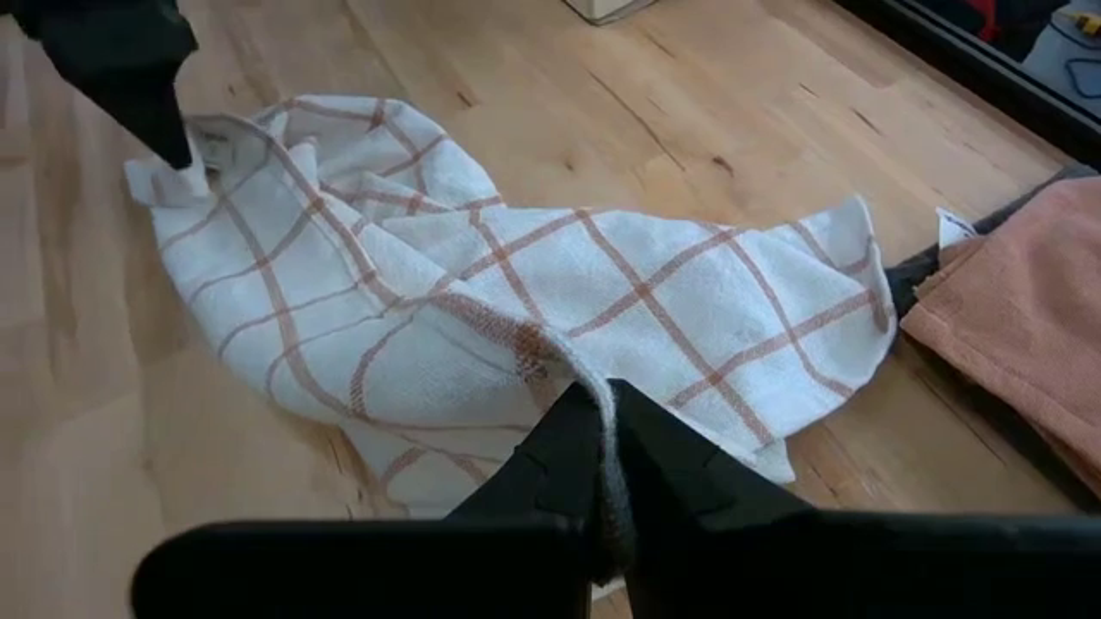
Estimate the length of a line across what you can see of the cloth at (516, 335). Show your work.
Physical span ≈ 37.9 cm
Opposite edges: (163, 261), (840, 403)
Apparent span = √((840 − 163)² + (403 − 261)²) = 692 px
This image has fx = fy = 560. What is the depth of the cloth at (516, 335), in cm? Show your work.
Distance = focal length × physical span ÷ apparent span = 560 × 37.9 ÷ 692 = 30.7 cm
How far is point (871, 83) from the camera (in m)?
0.416
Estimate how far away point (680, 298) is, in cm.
29.8
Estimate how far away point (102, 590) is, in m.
0.252
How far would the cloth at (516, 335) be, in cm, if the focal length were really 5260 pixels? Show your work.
Distance = focal length × physical span ÷ apparent span = 5260 × 37.9 ÷ 692 = 288.1 cm
